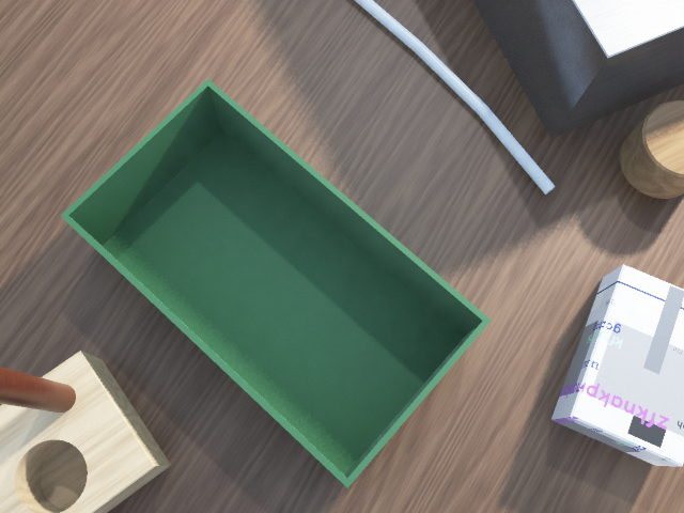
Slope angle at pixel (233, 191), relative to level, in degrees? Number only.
0

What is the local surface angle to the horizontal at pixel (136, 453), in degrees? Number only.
0

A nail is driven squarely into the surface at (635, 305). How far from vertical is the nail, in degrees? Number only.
0

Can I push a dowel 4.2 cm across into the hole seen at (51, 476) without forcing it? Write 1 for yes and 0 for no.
0

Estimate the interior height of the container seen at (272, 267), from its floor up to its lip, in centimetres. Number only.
4.0

